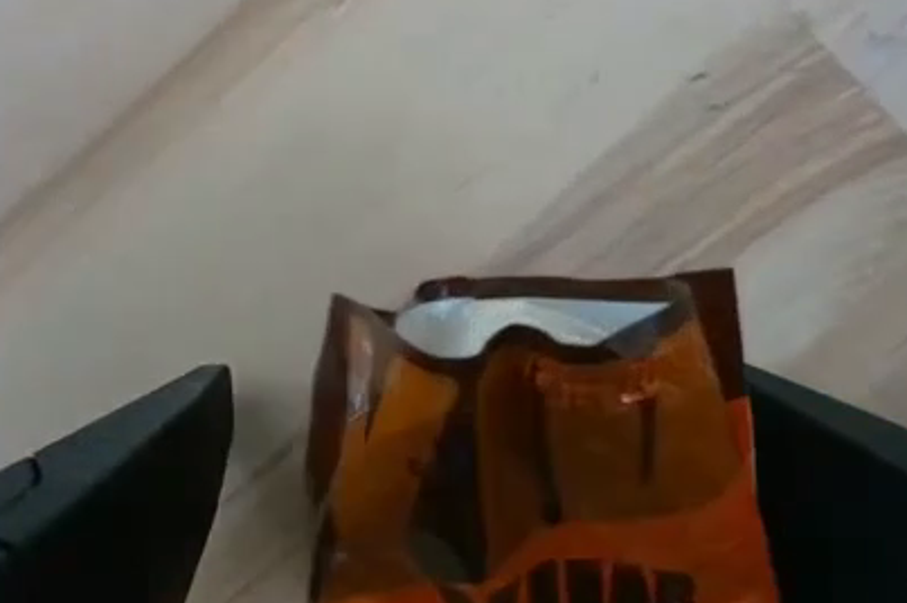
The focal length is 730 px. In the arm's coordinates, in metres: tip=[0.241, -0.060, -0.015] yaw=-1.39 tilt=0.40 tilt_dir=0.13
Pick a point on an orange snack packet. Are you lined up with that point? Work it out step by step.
Orange snack packet: pixel (548, 484)
Going straight down, the gripper lands at: (474, 393)
Gap right in the image ~ 0.005 m
Gap up in the image ~ -0.006 m
Image right, in the arm's axes = (cos(yaw), sin(yaw)) = (cos(-1.39), sin(-1.39)) = (0.180, -0.984)
Image up, in the arm's axes = (-sin(yaw), cos(yaw)) = (0.984, 0.180)
Move = gap right * image right + gap up * image up = 0.005 * (0.180, -0.984) + (-0.006) * (0.984, 0.180) = (-0.005, -0.006) m
Target = tip + move = (0.241, -0.060) + (-0.005, -0.006) = (0.236, -0.066) m
Length of the move = sqrt((-0.005)**2 + (-0.006)**2) = 0.008 m
Lined up (within 0.02 m)? 0.008 < 0.02, so yes
